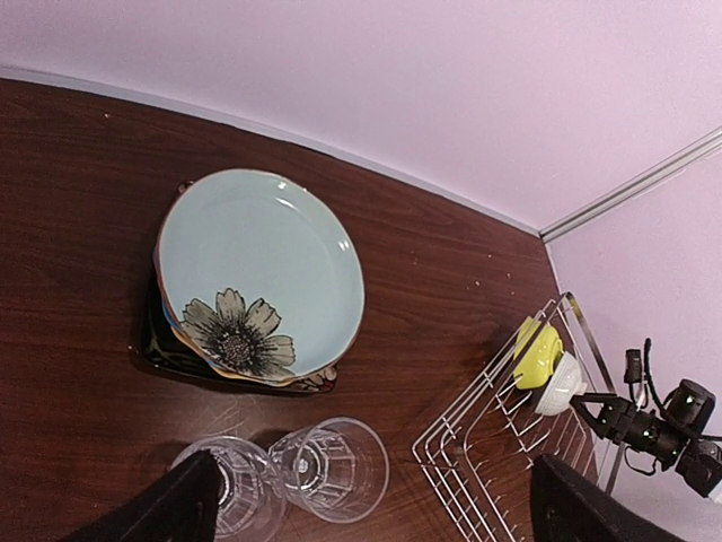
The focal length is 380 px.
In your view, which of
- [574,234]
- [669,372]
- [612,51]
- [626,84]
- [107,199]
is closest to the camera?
[107,199]

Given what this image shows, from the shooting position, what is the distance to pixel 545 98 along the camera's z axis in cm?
49.4

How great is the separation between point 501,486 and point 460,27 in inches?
23.92

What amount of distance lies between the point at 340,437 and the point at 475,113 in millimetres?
477

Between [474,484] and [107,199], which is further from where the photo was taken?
[474,484]

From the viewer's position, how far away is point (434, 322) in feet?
1.69

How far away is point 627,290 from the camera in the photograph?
717mm

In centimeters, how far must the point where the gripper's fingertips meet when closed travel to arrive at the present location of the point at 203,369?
24.5

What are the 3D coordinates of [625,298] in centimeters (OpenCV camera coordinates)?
(57.0, 3.7, 72.0)

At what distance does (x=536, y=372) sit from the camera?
50.3 centimetres

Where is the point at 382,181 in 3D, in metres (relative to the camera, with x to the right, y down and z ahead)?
(0.019, -0.154, 0.568)

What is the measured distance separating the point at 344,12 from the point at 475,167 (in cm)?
37.5

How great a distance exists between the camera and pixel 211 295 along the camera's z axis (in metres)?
0.29

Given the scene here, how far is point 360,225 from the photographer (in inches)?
19.76

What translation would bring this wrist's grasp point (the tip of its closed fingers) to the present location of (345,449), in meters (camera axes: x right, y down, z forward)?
(-0.023, 0.095, 0.220)

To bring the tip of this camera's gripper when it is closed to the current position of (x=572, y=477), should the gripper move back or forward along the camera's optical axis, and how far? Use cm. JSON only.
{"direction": "back", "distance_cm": 1.9}

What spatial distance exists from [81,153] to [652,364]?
101.4 cm

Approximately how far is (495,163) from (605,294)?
16.47 inches

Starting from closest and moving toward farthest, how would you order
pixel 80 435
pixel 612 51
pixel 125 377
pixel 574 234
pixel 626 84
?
pixel 80 435, pixel 125 377, pixel 612 51, pixel 626 84, pixel 574 234

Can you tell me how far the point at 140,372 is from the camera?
0.911 feet

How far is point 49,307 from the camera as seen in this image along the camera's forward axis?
0.802 ft

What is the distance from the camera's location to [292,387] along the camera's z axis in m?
0.33

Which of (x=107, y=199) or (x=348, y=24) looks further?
(x=348, y=24)

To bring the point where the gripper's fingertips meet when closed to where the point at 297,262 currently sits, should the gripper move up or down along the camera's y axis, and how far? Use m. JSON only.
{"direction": "up", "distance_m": 0.071}

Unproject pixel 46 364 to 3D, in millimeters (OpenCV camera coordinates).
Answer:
(-265, 67, 228)

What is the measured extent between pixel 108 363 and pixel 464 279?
500 millimetres

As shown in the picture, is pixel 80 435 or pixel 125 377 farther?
pixel 125 377
